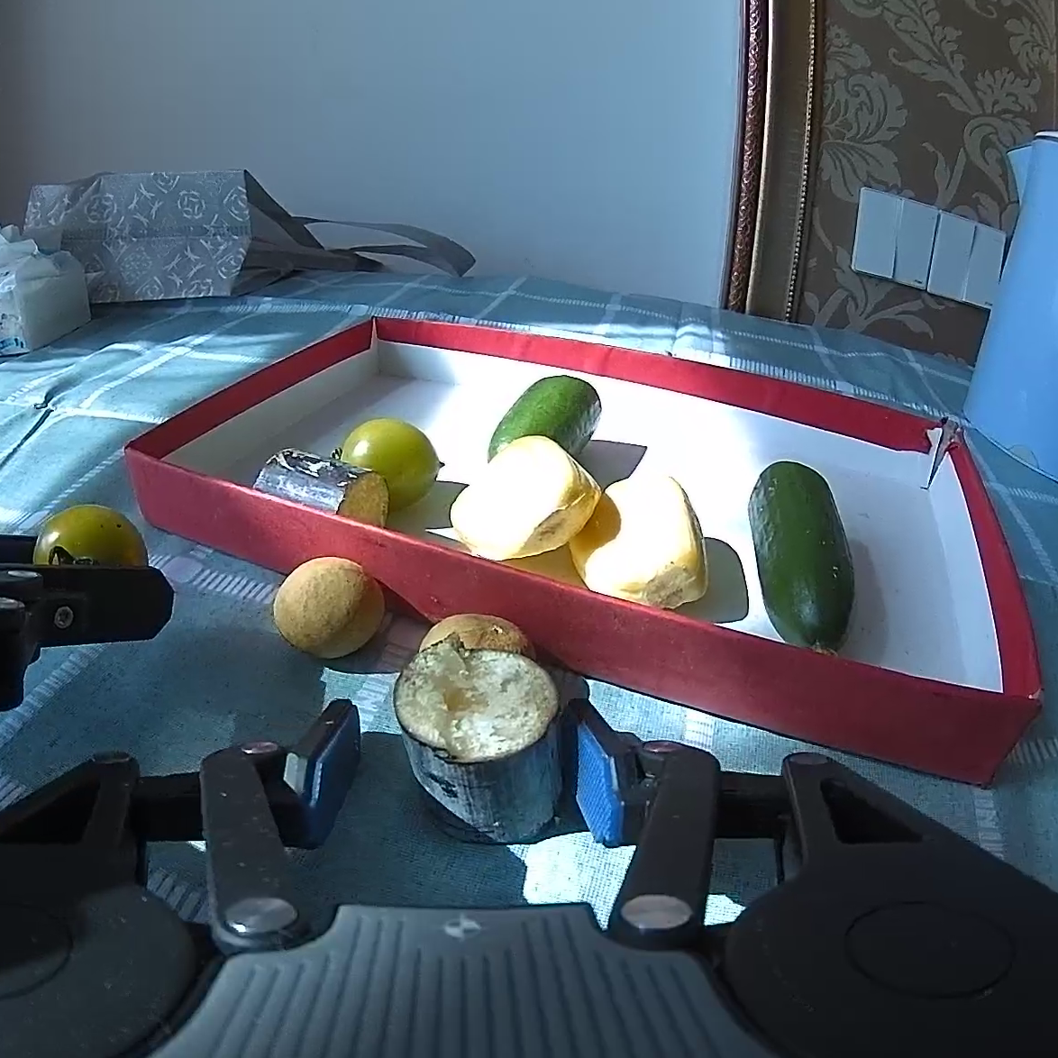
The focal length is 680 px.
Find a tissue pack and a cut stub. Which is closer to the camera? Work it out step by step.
Tissue pack: pixel (27, 302), depth ≈ 45.2 cm
Cut stub: pixel (478, 713), depth ≈ 13.8 cm
Depths: 13.8 < 45.2
Answer: cut stub
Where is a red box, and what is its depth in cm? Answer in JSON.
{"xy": [939, 591], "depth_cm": 21.0}
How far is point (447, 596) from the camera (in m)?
0.187
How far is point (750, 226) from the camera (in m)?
0.555
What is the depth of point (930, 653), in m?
0.185
